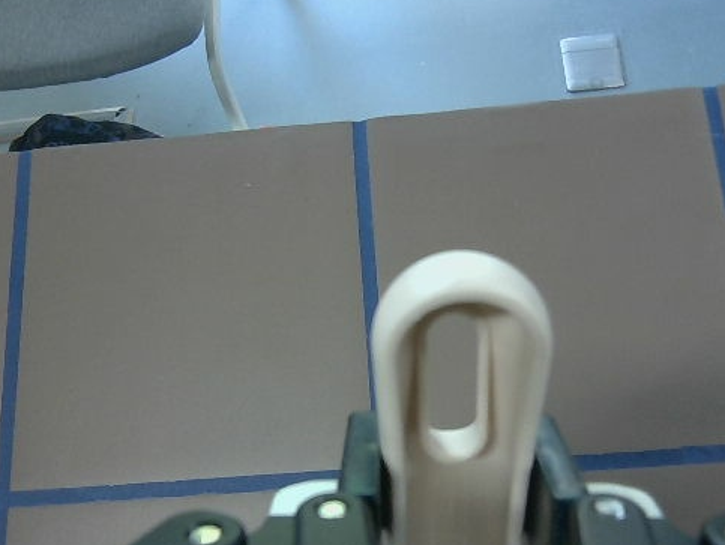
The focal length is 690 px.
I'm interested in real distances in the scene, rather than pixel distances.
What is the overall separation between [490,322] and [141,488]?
0.350m

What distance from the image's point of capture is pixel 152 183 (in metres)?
0.482

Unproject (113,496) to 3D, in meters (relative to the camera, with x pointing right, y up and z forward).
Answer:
(-0.148, -0.133, 0.416)

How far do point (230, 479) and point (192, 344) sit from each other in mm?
88

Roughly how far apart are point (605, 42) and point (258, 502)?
3.400ft

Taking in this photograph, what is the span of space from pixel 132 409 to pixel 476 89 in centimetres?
89.5

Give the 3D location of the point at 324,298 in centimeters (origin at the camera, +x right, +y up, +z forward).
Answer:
(-2.4, -1.6, 44.0)

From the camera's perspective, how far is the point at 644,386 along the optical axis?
0.398 meters

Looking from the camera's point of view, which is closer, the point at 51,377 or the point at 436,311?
the point at 436,311

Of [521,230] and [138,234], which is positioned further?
[138,234]

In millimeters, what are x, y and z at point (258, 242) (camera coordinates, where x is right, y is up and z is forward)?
(-67, 19, 458)

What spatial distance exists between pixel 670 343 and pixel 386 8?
39.21 inches

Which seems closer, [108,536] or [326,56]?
[108,536]

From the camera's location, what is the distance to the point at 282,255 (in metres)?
0.453

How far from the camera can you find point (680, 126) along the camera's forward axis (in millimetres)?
448

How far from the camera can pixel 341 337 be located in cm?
43.0

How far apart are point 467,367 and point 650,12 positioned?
1.008 m

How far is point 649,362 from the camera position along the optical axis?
40.2 cm

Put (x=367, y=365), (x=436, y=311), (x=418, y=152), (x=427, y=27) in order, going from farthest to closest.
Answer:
(x=427, y=27)
(x=418, y=152)
(x=367, y=365)
(x=436, y=311)

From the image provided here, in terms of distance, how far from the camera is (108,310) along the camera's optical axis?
456 millimetres

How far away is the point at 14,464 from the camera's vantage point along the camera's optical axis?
1.409ft

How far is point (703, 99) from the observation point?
1.485ft

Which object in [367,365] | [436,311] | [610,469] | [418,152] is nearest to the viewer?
[436,311]
